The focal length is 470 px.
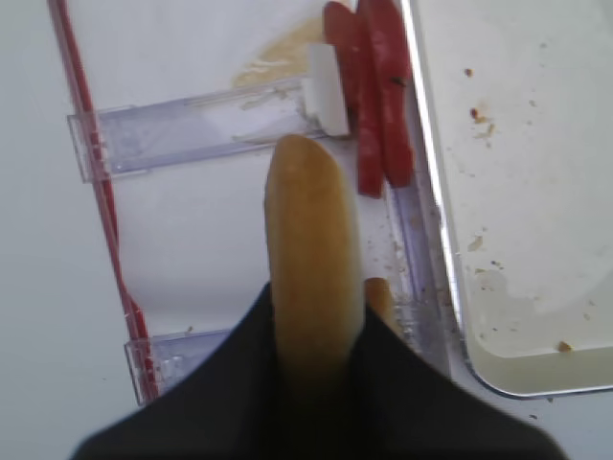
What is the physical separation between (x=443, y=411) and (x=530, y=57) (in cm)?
22.4

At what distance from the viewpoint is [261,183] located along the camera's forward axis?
0.263 metres

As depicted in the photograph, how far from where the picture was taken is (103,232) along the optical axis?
0.278 meters

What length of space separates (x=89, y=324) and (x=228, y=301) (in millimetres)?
88

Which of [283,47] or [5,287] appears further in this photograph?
[5,287]

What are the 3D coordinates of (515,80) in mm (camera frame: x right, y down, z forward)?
(106, -65, 240)

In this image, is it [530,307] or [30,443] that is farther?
[30,443]

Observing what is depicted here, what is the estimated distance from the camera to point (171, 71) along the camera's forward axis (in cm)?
26.0

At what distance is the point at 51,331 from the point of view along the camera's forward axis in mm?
291

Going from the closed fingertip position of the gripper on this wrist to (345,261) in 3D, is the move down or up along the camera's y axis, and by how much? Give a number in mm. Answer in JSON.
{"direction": "up", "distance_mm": 18}

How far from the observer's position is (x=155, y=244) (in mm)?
275

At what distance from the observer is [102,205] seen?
10.84 inches

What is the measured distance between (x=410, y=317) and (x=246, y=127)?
14.0 centimetres

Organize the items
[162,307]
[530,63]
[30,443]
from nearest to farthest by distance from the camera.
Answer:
1. [530,63]
2. [162,307]
3. [30,443]

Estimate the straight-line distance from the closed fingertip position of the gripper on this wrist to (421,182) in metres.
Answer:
0.149

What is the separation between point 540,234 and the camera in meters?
0.249

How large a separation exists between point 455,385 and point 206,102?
222 millimetres

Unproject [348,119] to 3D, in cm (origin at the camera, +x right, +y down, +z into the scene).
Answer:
(1.9, -4.1, 21.8)

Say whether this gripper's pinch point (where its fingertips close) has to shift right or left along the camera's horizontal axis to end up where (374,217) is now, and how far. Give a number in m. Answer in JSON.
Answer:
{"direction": "right", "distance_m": 0.036}

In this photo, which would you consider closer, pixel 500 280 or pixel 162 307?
pixel 500 280

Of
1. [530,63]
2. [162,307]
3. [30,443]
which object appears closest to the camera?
[530,63]

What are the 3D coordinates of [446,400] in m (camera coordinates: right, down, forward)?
(0.020, 0.027, 0.066)

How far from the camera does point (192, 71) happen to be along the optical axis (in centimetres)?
25.9

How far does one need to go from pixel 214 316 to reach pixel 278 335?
20.0cm

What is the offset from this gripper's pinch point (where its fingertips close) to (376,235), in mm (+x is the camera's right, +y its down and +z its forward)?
(38, -13, 140)

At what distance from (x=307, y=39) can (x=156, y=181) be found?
11.6 cm

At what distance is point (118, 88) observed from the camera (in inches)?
10.41
